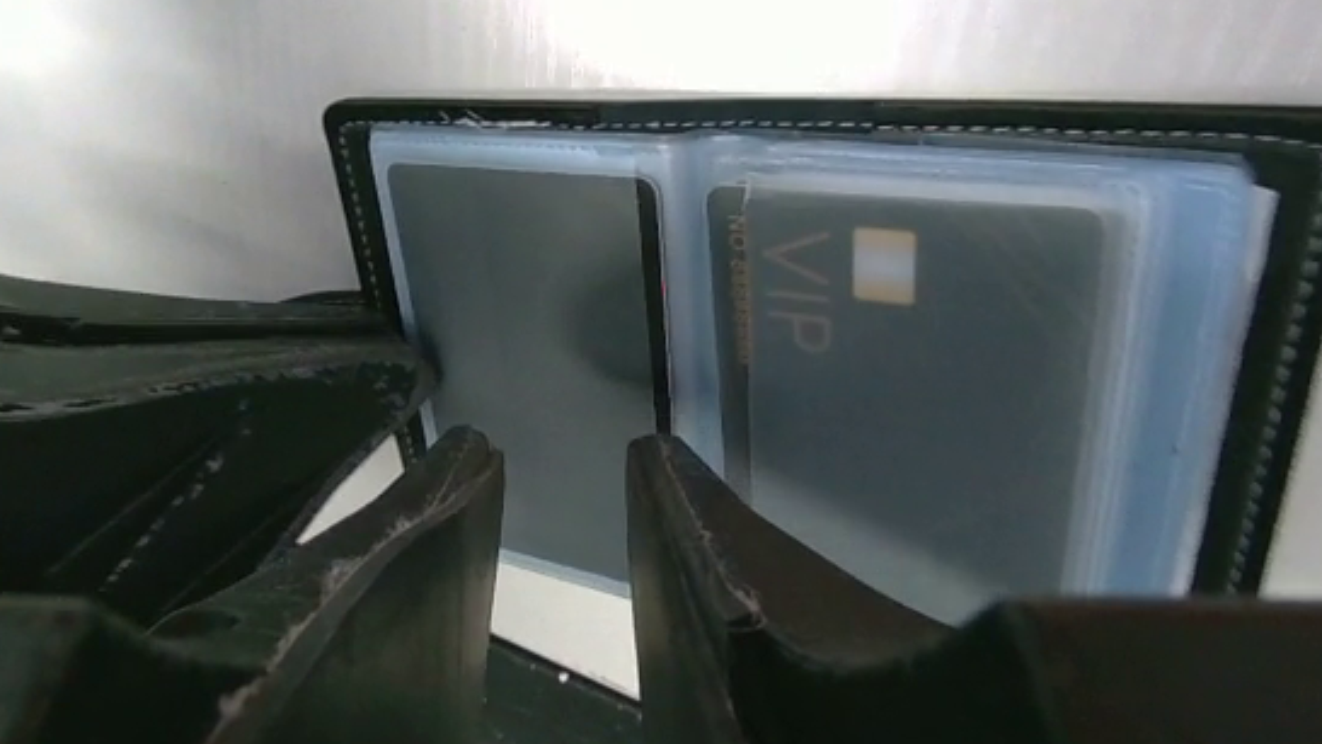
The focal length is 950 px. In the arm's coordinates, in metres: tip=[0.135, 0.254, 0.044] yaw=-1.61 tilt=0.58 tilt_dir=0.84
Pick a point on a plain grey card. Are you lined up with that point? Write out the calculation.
Plain grey card: pixel (538, 321)
Going straight down, the gripper lands at: (636, 366)
Gap right in the picture ≈ -0.020 m
Gap up in the picture ≈ 0.004 m
Picture right, in the arm's axes = (cos(yaw), sin(yaw)) = (cos(-1.61), sin(-1.61)) = (-0.039, -0.999)
Picture up, in the arm's axes = (-sin(yaw), cos(yaw)) = (0.999, -0.039)
Move = gap right × picture right + gap up × picture up = -0.020 × (-0.039, -0.999) + 0.004 × (0.999, -0.039) = (0.005, 0.020) m
Goal = tip + move = (0.135, 0.254) + (0.005, 0.020) = (0.140, 0.274) m
Length of the move = √(0.005² + 0.020²) = 0.021 m
Lined up (within 0.02 m)? 0.021 ≥ 0.02, so no
